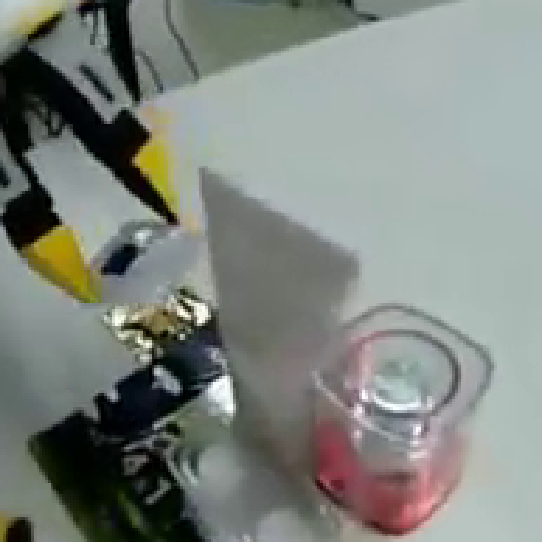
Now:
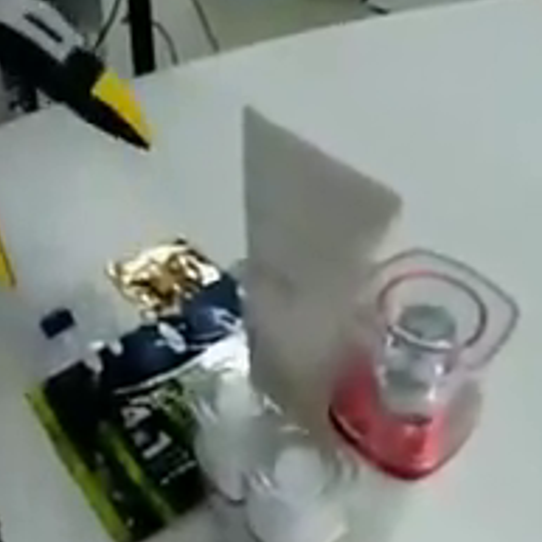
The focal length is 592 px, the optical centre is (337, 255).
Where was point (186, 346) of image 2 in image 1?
[183, 388]
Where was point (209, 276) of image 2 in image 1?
[201, 315]
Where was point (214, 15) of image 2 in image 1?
[196, 40]
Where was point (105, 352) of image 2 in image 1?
[101, 399]
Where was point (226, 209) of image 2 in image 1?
hidden
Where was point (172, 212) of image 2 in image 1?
hidden
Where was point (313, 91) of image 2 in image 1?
[296, 112]
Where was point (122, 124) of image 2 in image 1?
moved
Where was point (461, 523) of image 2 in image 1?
out of view
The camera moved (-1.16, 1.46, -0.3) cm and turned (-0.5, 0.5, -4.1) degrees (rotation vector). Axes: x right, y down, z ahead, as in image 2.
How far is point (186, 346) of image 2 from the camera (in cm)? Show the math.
Match in image 1: (183, 388)
Lens distortion: too large to triangulate
Estimated depth ≈ 33.0 cm
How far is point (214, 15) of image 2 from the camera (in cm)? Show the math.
Match in image 1: (196, 40)
Lens distortion: too large to triangulate
Estimated depth ≈ 275.8 cm
